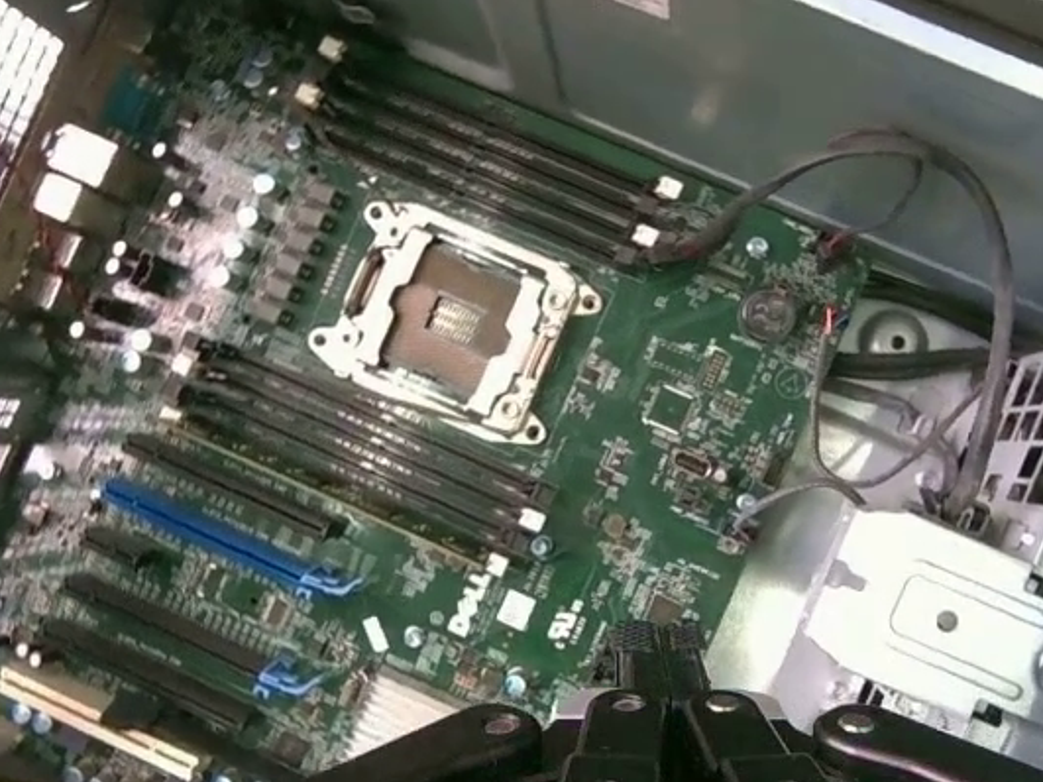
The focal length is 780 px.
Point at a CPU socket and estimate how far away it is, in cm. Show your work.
Location: (454, 317)
Edges: (354, 279), (549, 363)
Apparent size = sqrt((549 - 354)**2 + (363 - 279)**2) = 212 px
True size ~ 8.5 cm
Distance = focal length * true size / apparent size = 780 * 8.5 / 212 = 31.3 cm
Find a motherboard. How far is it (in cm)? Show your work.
Location: (393, 431)
Edges: (68, 345), (714, 628)
Apparent size = sqrt((714 - 68)**2 + (628 - 345)**2) = 705 px
True size ~ 28.7 cm
Distance = focal length * true size / apparent size = 780 * 28.7 / 705 = 31.8 cm
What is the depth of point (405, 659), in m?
0.307
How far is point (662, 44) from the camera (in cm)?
22.6
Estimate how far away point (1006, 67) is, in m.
0.161
